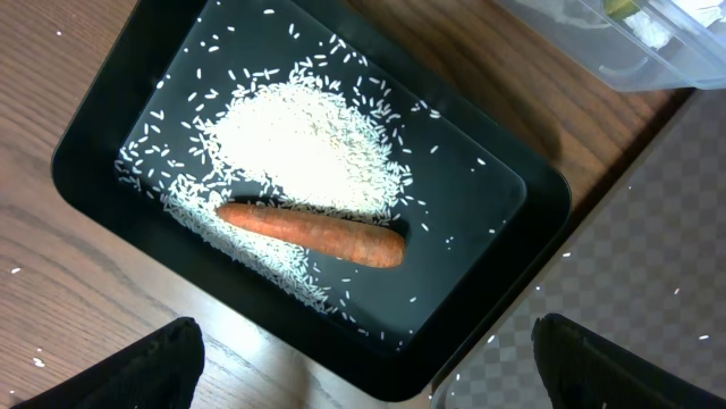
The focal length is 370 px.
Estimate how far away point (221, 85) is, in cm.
24.2
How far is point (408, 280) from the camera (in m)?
0.269
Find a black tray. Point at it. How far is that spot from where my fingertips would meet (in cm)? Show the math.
Where the fingertips would meet: at (362, 335), depth ~ 9.5 cm
Black tray: at (470, 277), depth ~ 26.6 cm
Ahead = object depth - fingertip depth = 26.6 - 9.5 = 17.1 cm
Right of the fingertips ~ 7.6 cm
Down from the fingertips ~ 1.9 cm
Distance = sqrt(ahead**2 + right**2 + down**2) = sqrt(17.1**2 + 7.6**2 + 1.9**2) = 18.8 cm
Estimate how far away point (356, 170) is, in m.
0.253
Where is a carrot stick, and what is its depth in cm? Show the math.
Pixel: (366, 244)
Opposite edges: (217, 212), (404, 252)
Size in the image = sqrt((404 - 217)**2 + (252 - 212)**2) = 191 px
True size ~ 12.9 cm
Depth = focal length * true size / size in the image = 370 * 12.9 / 191 = 25.0 cm
